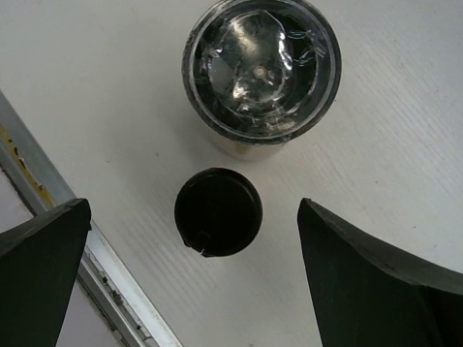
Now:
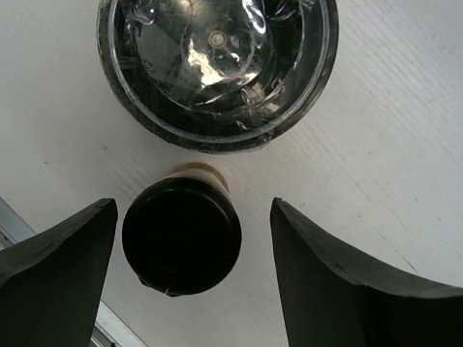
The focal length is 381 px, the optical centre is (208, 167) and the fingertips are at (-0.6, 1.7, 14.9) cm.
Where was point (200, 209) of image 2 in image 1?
[234, 191]
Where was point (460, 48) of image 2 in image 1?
[459, 103]
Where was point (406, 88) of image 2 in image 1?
[411, 131]
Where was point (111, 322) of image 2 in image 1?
[140, 305]
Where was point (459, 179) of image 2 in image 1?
[454, 214]
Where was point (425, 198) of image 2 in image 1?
[423, 226]
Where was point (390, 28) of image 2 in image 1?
[401, 81]
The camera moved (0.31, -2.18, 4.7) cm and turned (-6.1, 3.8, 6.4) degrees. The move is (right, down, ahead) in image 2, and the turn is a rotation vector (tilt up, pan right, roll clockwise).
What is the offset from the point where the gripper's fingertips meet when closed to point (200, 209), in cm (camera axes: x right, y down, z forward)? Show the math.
Match in image 1: (234, 191)
Lens distortion: small
With the camera's turn undone = (234, 191) rotated by (6.1, -3.8, -6.4) degrees = (209, 149)
Parallax in y = 149 − 209 = -60 px
Pixels from centre = 149 − 167 = -18 px
Depth = (focal length × move down − pixels from centre × move ahead) / parallax = (381 × (-2.18) − (-18) × 4.7) / (-60) = (-830.58 − (-84.6)) / (-60) = -745.98 / (-60) = 12.4 cm
Right of the camera = (x − centre x) × depth / focal length = (200 − 208) × 12.4 / 381 = -0.3 cm
Down from the camera = (y − centre y) × depth / focal length = (209 − 167) × 12.4 / 381 = 1.4 cm
From the fingertips = (right, down, depth) − fingertips = (-0.3, 1.4, 12.4) − (-0.6, 1.7, 14.9) = (0.3, -0.3, -2.5) cm
Between the fingers? no
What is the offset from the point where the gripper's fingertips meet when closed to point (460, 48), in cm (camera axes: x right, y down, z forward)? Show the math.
Match in image 1: (459, 103)
Lens distortion: small
With the camera's turn undone = (459, 103) rotated by (6.1, -3.8, -6.4) degrees = (420, 38)
Parallax in x = 420 − 460 = -40 px
Pixels from centre = 420 − 208 = 212 px
Depth = (focal length × move right − pixels from centre × move ahead) / parallax = (381 × 0.31 − 212 × 4.7) / (-40) = (118.11 − 996.4) / (-40) = -878.29 / (-40) = 22.0 cm
Right of the camera ≈ 14.8 cm
Down from the camera ≈ -6.9 cm
From the fingertips = (right, down, depth) − fingertips = (14.8, -6.9, 22.0) − (-0.6, 1.7, 14.9) = (15.4, -8.6, 7.1) cm
Between the fingers? no
